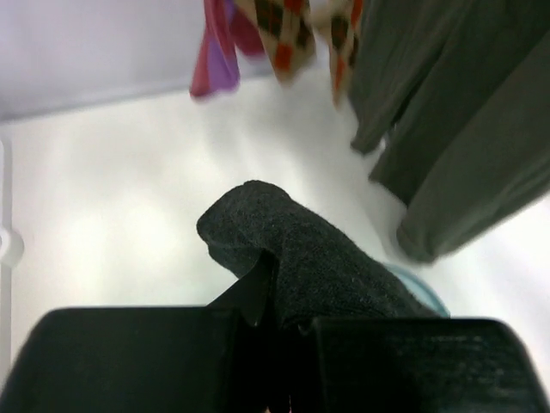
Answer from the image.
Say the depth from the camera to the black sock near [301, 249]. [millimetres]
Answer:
106 mm, roughly.
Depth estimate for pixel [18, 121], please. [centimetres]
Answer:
I'd estimate 53.7 cm.
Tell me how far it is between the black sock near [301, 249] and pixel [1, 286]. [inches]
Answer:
Straight line: 18.2 in.
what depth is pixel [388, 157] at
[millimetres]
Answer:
Roughly 498 mm.
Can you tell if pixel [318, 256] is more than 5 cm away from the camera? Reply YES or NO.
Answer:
YES
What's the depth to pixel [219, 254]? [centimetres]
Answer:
14.7 cm or so.
